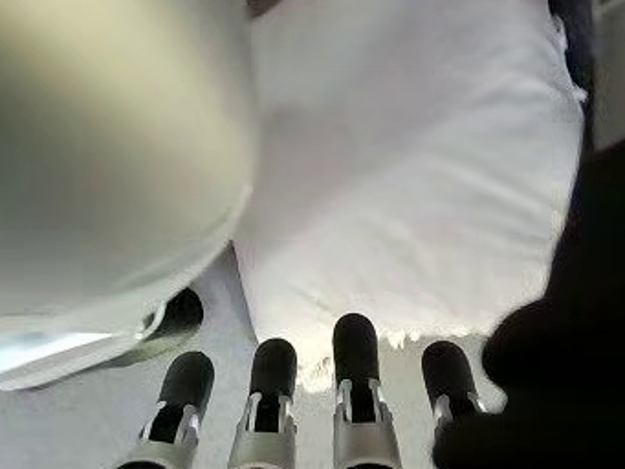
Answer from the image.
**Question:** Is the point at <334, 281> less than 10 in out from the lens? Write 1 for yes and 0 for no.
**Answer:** 0

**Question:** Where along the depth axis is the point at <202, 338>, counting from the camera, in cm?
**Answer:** 56.3 cm

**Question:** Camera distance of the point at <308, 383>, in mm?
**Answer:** 541 mm

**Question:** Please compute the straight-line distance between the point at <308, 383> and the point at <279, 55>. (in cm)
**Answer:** 30.3 cm

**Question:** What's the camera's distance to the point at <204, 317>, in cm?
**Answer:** 56.3 cm

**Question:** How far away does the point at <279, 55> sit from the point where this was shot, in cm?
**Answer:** 46.1 cm

